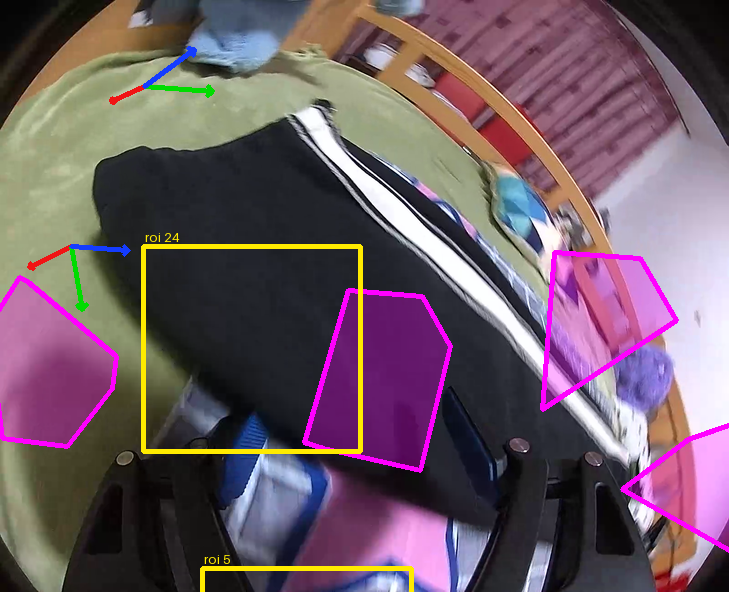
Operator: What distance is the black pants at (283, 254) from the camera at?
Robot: 13.6 cm
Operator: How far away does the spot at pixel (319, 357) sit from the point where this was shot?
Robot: 12.1 cm
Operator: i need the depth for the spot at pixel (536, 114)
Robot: 134.9 cm
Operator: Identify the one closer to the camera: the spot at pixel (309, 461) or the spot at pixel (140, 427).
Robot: the spot at pixel (140, 427)
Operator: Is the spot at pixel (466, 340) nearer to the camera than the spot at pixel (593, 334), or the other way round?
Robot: the spot at pixel (466, 340)
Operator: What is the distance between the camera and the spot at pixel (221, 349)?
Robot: 9.8 cm
